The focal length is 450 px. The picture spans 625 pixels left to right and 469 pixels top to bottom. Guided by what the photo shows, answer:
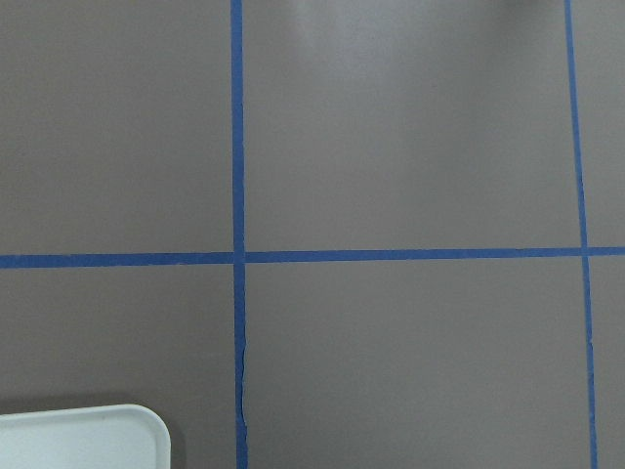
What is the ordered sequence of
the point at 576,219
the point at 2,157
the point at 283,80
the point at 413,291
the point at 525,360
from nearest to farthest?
the point at 2,157 → the point at 283,80 → the point at 413,291 → the point at 525,360 → the point at 576,219

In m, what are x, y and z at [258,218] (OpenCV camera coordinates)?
(-0.048, -0.017, 0.402)

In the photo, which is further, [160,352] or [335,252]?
[335,252]

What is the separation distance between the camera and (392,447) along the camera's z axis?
43.0cm

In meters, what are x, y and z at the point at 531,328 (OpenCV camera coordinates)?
(0.237, 0.099, 0.492)

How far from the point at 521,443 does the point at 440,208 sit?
263 mm

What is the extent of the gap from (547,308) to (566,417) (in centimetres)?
12.3

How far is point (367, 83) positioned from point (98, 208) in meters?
0.272

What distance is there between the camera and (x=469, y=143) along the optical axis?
0.481 meters

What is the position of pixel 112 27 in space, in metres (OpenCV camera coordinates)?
(-0.165, -0.172, 0.372)

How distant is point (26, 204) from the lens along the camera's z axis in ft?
1.131

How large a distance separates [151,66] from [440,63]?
28.8 centimetres

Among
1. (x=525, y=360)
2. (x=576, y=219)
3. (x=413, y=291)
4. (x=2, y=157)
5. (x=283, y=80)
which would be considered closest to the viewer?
(x=2, y=157)

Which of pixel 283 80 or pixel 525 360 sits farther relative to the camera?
pixel 525 360

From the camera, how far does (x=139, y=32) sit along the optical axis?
37.9cm

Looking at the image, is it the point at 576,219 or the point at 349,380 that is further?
the point at 576,219

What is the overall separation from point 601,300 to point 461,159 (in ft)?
0.797

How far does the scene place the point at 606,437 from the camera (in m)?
0.518

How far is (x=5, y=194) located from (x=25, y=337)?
4.27 inches

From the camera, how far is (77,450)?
344 mm

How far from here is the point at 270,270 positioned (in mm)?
403

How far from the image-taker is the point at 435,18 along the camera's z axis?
477mm

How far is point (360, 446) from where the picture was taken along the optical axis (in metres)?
0.420
